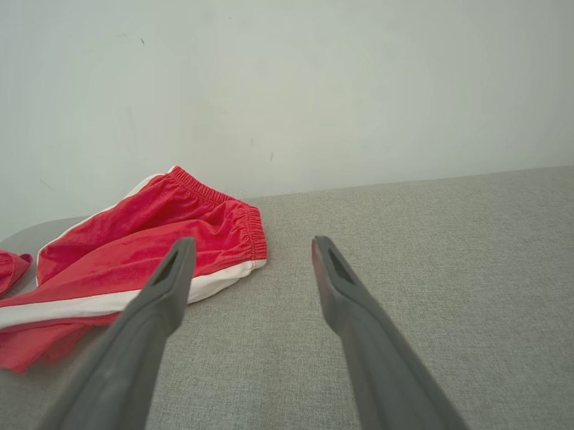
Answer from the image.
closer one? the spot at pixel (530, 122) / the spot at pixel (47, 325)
spot at pixel (47, 325)
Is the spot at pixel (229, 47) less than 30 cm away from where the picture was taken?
nope
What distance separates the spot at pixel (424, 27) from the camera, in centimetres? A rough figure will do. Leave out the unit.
43
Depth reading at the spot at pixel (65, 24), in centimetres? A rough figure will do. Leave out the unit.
46
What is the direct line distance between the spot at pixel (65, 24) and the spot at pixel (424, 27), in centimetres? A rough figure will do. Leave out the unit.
59
